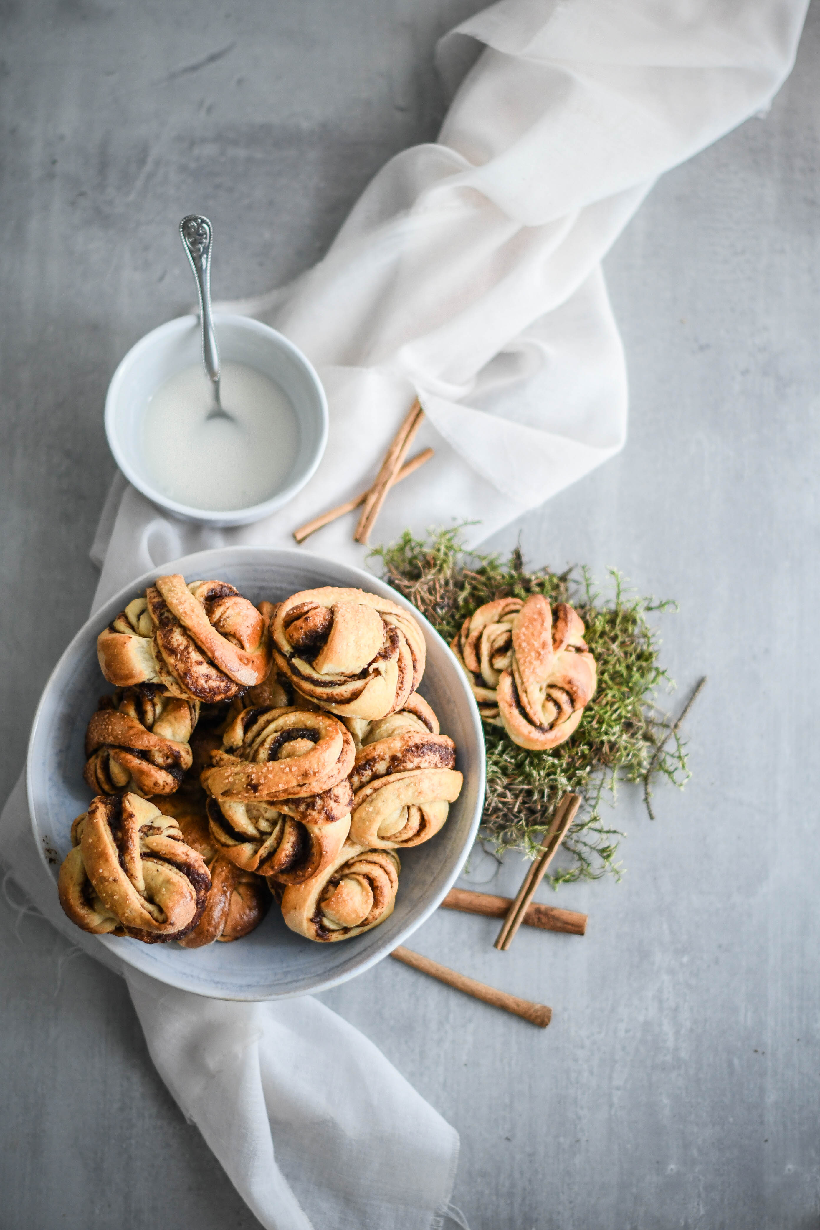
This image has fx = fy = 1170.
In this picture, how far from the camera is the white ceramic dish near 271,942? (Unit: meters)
Its depth is about 0.663 m.
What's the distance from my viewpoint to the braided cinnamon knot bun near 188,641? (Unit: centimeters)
It's roughly 60.6 cm from the lens.
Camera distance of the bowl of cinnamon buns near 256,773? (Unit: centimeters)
It's roughly 59.8 cm from the lens.
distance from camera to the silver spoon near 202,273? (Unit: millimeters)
It's 675 mm away.
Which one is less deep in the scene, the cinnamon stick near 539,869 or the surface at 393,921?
The surface at 393,921 is closer to the camera.
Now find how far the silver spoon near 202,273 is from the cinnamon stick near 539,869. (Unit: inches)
Looks like 16.8 in.
